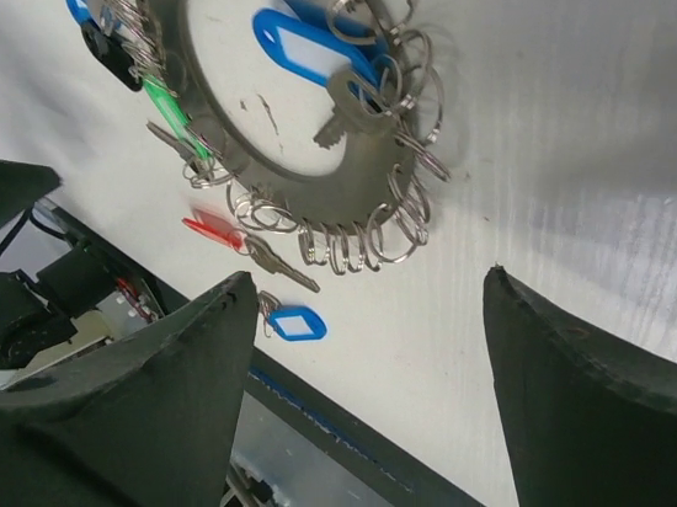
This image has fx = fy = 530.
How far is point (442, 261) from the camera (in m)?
0.201
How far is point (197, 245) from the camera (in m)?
0.369
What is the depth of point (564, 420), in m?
0.086
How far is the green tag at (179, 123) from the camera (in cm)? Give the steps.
True size ~ 4.8 cm
Opposite edges: (148, 76), (203, 159)
Size in the image = sqrt((203 - 148)**2 + (159 - 76)**2) = 100 px
Distance = focal length * true size / size in the image = 530 * 4.8 / 100 = 25.4 cm
